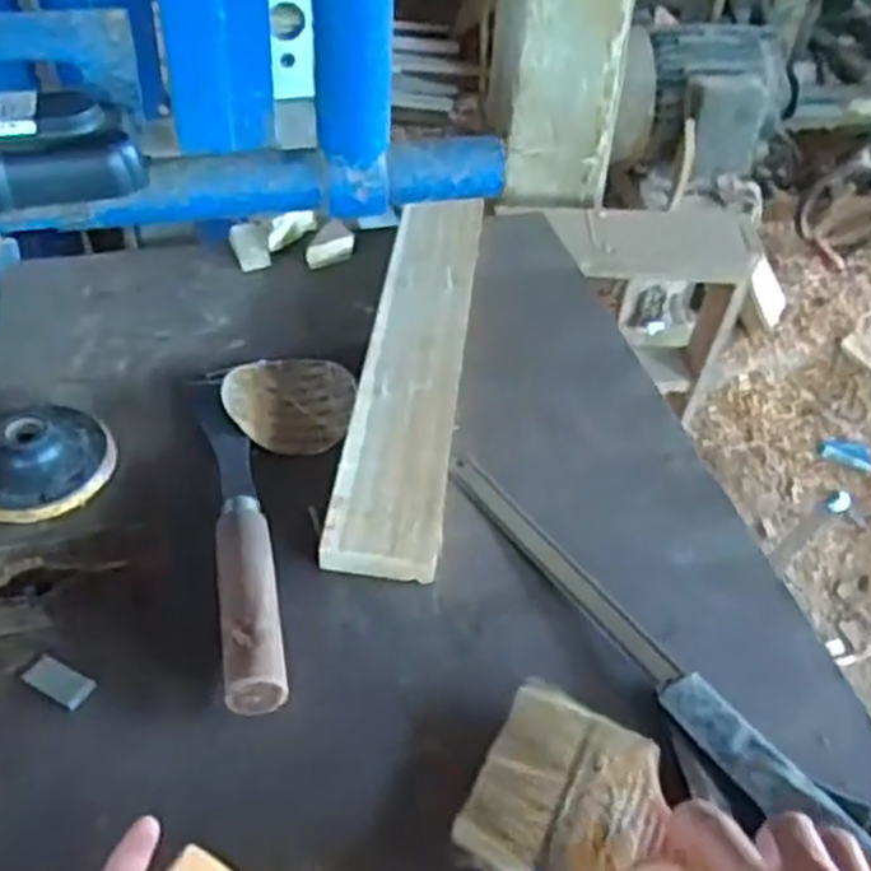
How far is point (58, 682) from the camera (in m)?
0.468
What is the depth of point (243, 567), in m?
0.523
